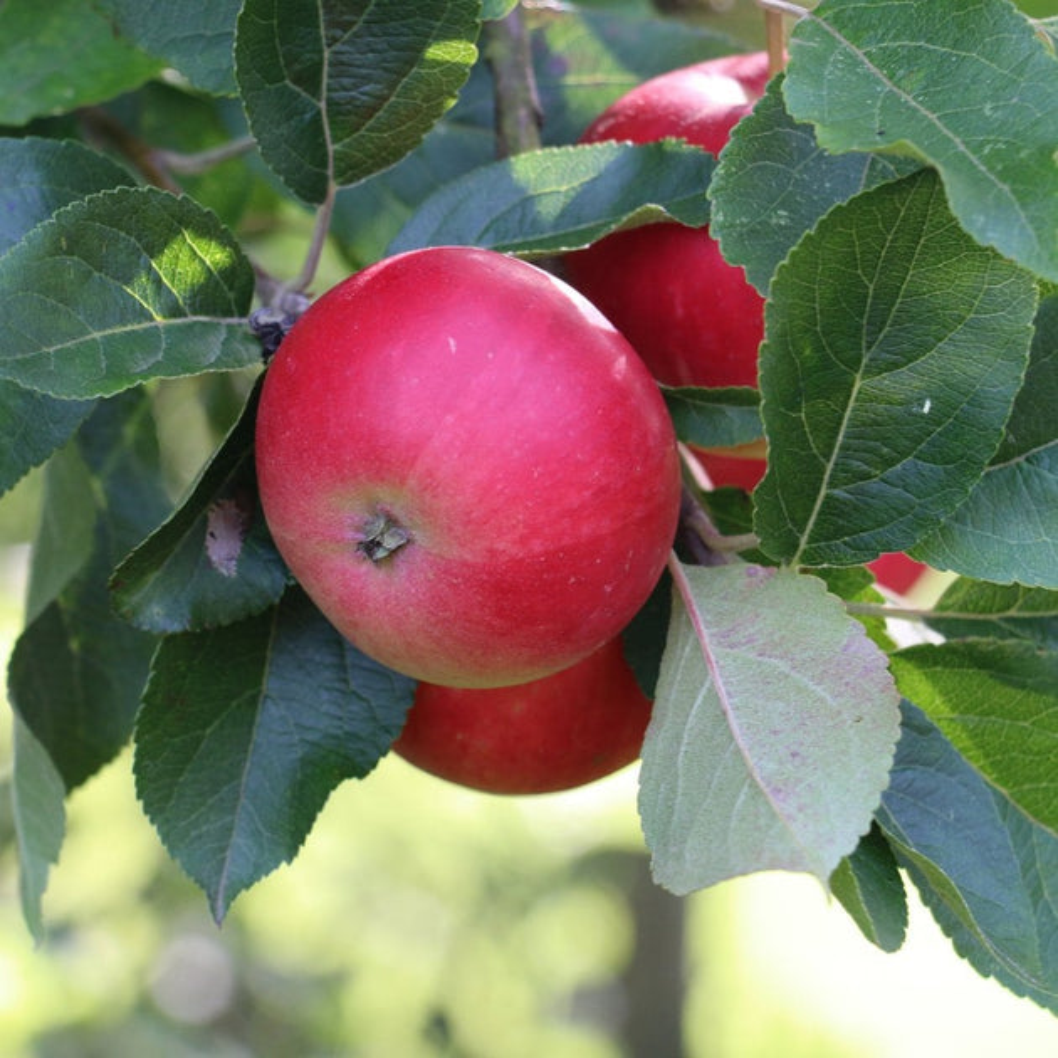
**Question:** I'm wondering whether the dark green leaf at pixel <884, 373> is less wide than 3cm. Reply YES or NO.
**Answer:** NO

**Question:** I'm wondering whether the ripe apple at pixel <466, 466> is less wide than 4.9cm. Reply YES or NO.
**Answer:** NO

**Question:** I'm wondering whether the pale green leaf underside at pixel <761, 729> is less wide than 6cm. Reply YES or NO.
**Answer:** YES

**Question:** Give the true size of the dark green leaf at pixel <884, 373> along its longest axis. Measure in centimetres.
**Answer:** 6.8cm

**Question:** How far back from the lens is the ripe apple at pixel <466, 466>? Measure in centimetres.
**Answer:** 36.9cm

